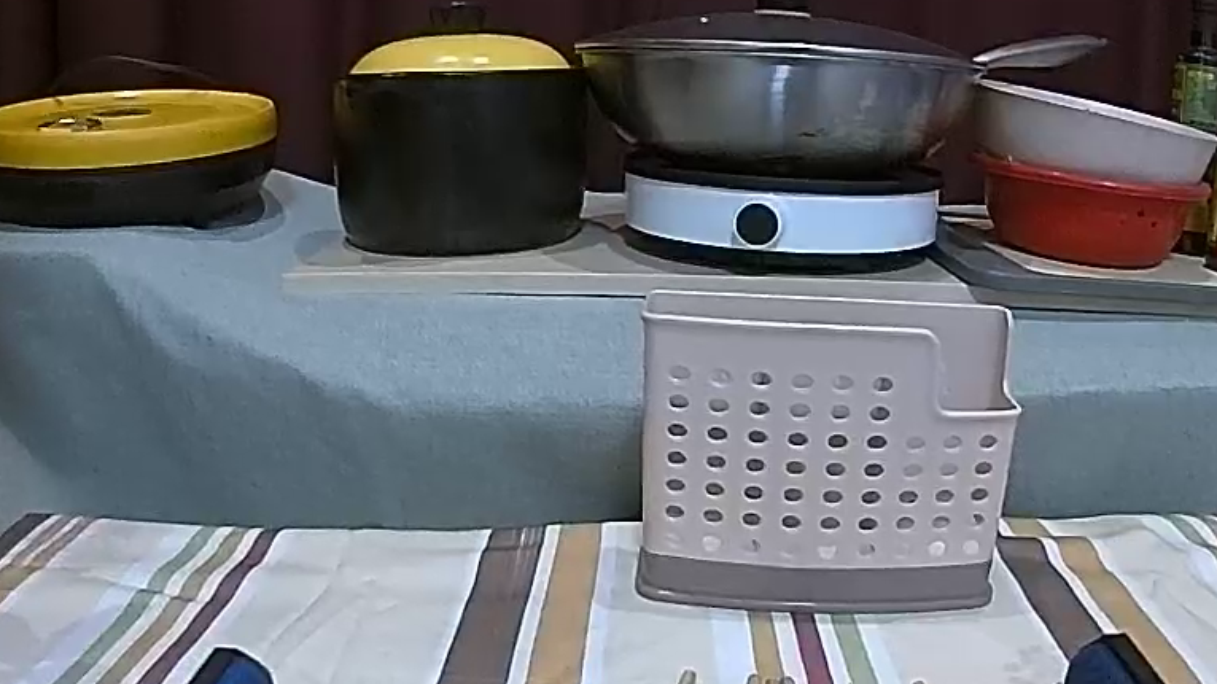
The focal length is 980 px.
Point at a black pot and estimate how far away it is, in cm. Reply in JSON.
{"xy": [457, 121], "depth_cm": 70.4}
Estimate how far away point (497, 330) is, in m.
0.650
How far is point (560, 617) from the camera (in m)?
0.468
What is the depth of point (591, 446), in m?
0.618
